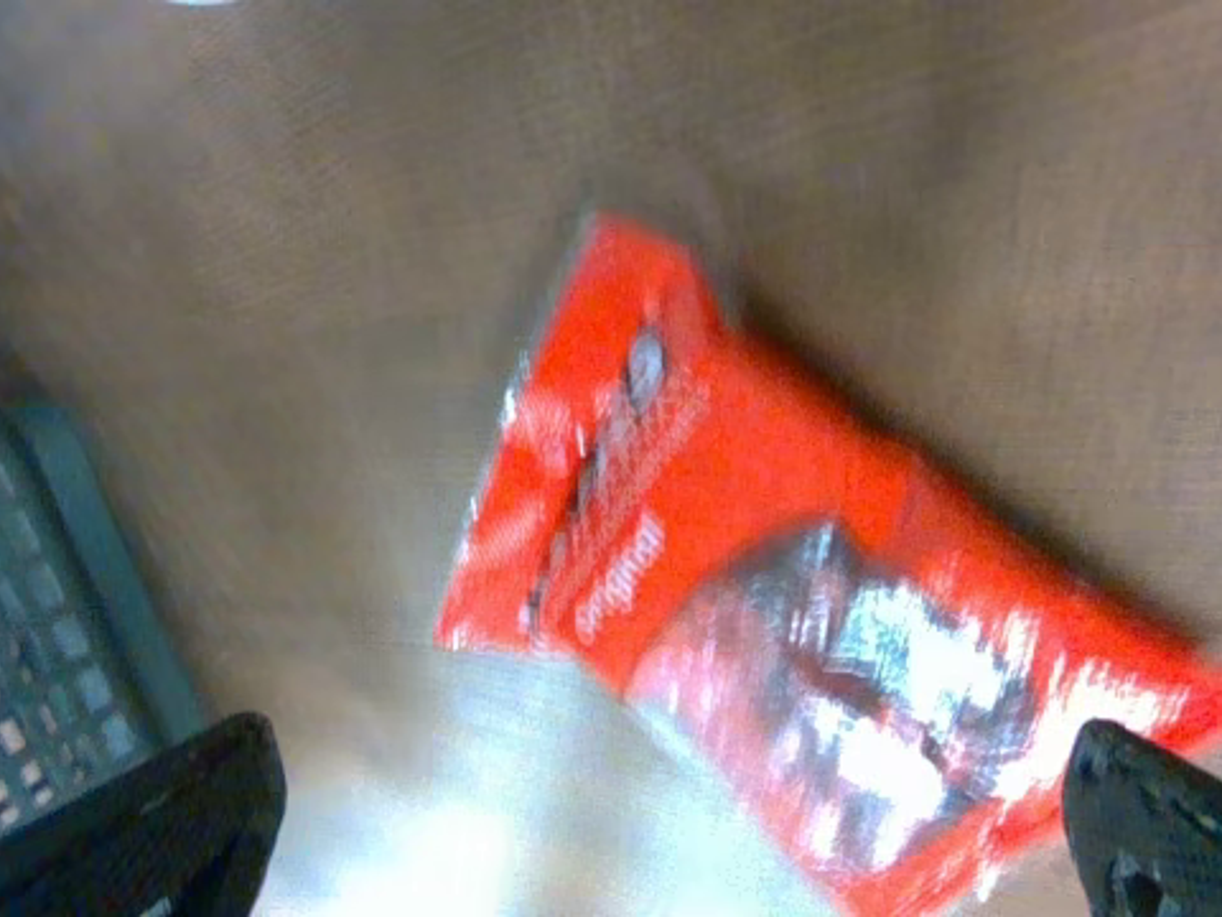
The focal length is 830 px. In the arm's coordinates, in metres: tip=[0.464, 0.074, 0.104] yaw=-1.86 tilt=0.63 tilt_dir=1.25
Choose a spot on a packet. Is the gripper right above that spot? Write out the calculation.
Packet: at (719, 546)
Spot straight below the gripper: (976, 453)
Gap right in the image ≈ -0.061 m
Gap up in the image ≈ -0.042 m
Image right, in the arm's axes = (cos(yaw), sin(yaw)) = (cos(-1.86), sin(-1.86)) = (-0.285, -0.958)
Image up, in the arm's axes = (-sin(yaw), cos(yaw)) = (0.958, -0.285)
Move = gap right * image right + gap up * image up = -0.061 * (-0.285, -0.958) + (-0.042) * (0.958, -0.285) = (-0.023, 0.070) m
Target = tip + move = (0.464, 0.074) + (-0.023, 0.070) = (0.441, 0.144) m
Length of the move = sqrt((-0.023)^2 + 0.070^2) = 0.074 m
Lined up (within 0.02 m)? 0.074 >= 0.02, so no
